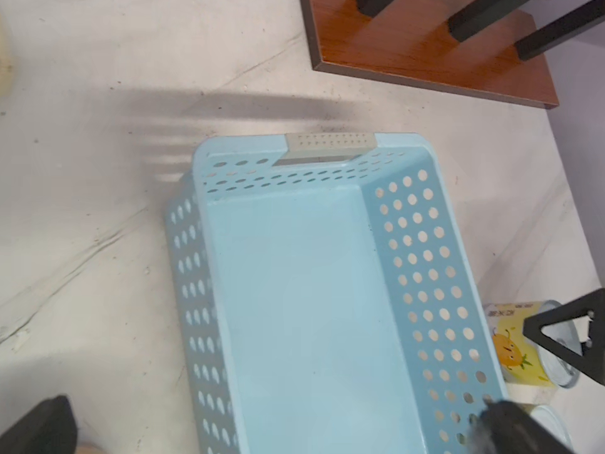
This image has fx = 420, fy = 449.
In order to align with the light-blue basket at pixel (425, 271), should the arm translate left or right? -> right
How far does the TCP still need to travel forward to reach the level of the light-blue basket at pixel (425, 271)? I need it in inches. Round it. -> 9
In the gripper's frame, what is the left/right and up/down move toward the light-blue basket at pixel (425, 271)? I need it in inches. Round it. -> right by 5, down by 5
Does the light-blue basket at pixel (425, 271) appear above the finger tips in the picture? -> yes
